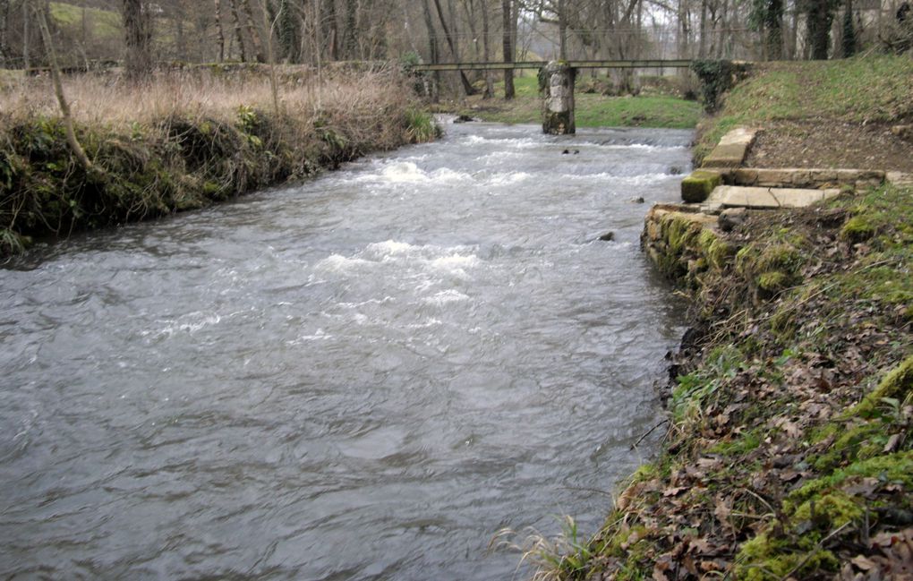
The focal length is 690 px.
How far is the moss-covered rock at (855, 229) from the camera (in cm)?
539.1
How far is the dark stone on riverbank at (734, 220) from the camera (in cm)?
692.6
